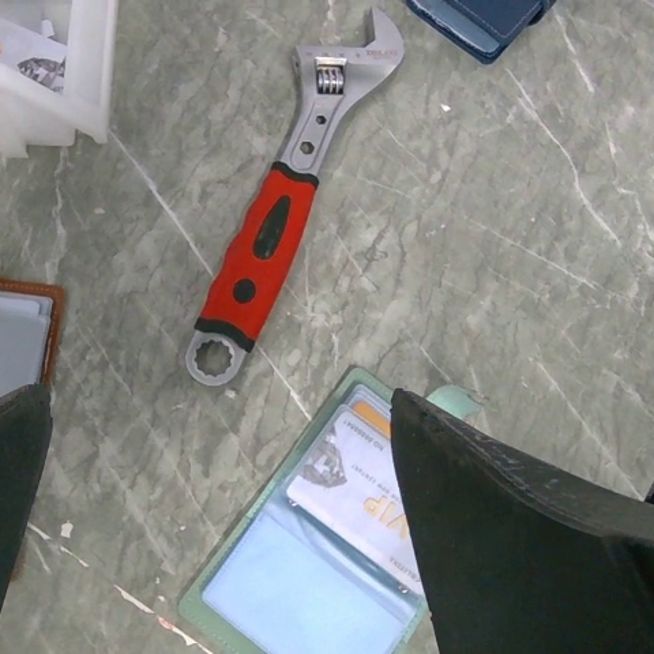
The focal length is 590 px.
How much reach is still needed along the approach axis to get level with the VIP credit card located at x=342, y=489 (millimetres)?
About 48 millimetres along the axis.

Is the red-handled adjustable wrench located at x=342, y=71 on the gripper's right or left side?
The answer is right.

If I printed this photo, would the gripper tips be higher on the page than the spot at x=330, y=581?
Yes.

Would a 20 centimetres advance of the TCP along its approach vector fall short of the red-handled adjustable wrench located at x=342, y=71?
yes

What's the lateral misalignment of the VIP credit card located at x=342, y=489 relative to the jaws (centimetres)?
Something like 5.7 centimetres to the right.

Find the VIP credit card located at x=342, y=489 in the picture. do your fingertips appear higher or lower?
In the picture, the fingertips appear higher than the VIP credit card located at x=342, y=489.

